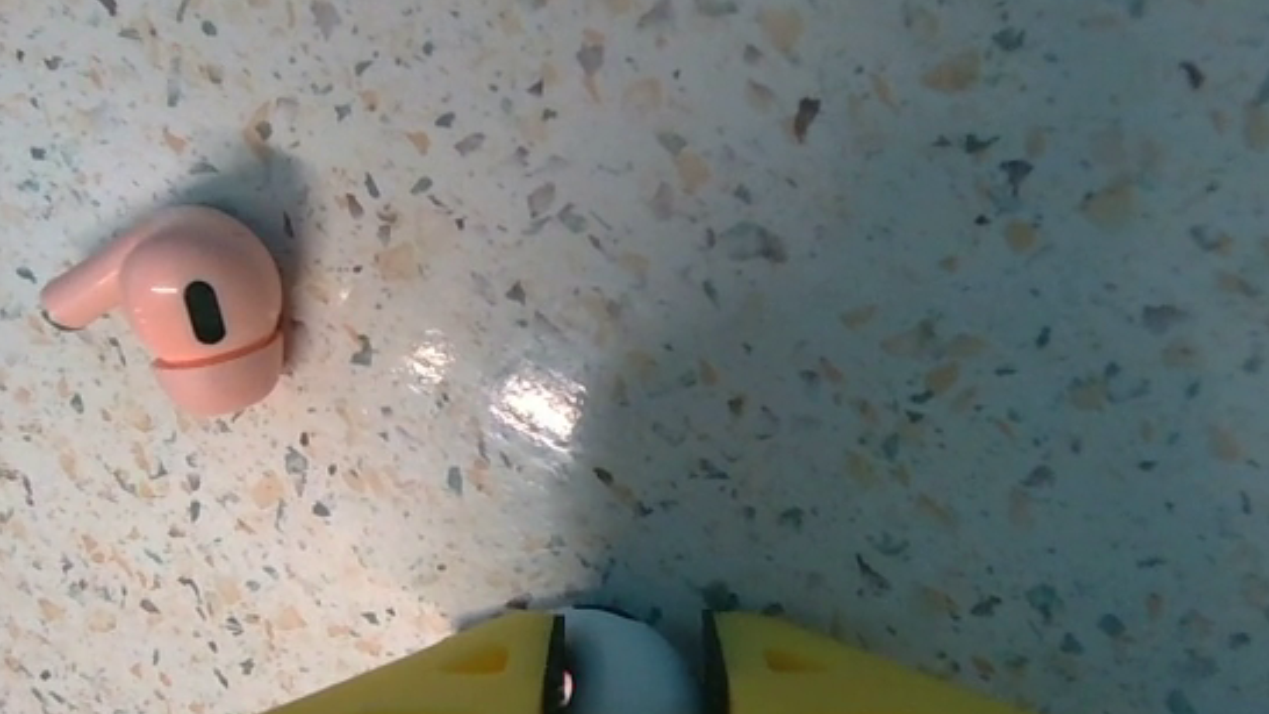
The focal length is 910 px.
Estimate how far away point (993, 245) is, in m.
0.076
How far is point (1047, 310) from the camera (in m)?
0.076
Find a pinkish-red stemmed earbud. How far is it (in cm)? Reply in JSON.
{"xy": [191, 277], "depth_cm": 8.7}
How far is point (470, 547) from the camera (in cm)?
10.1
